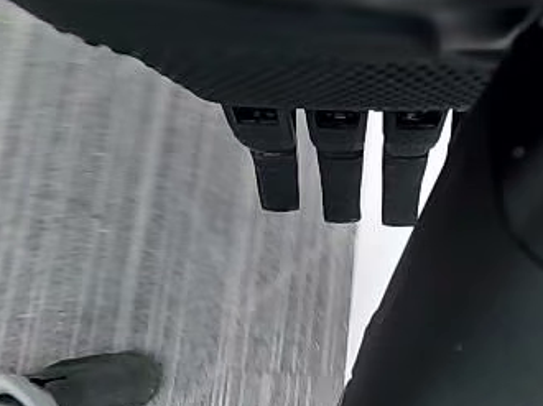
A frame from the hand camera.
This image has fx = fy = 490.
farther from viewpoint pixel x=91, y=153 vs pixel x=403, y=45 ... pixel x=91, y=153
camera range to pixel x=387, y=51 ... 6 centimetres
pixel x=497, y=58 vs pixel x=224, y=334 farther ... pixel x=224, y=334
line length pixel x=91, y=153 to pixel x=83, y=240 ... 10 centimetres
